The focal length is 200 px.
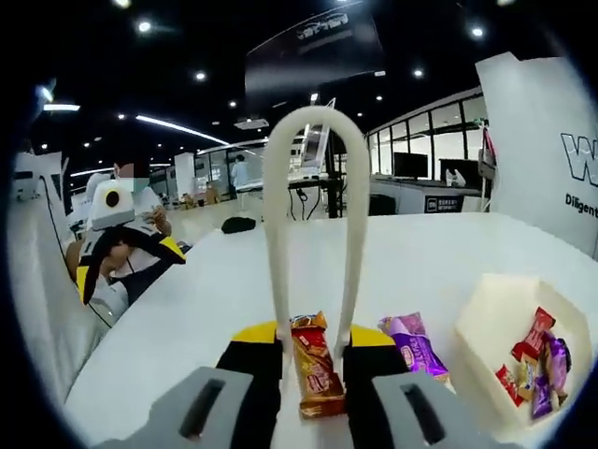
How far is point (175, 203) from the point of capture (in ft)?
15.101

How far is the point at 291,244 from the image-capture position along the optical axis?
395 millimetres

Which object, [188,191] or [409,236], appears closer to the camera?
[409,236]

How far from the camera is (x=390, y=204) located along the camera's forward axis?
2213mm

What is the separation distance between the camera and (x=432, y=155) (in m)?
3.211

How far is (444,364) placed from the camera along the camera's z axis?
108mm

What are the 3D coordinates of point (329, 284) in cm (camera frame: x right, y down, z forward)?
(2.5, 6.3, 24.8)

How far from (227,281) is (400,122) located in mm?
5252

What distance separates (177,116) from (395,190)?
454.1 centimetres

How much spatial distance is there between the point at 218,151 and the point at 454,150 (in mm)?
5539

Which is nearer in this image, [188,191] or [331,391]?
[331,391]

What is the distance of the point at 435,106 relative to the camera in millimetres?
2642

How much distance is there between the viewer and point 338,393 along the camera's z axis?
0.092 meters

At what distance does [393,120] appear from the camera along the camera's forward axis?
4.096 m

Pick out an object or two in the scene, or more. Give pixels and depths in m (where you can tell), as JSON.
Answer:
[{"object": "red bar", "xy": [317, 375]}, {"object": "purple bar", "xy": [415, 348], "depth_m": 0.117}]

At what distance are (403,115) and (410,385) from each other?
523.6 centimetres

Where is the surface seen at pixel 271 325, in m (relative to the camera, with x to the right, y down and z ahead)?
(-0.021, 0.049, 0.098)
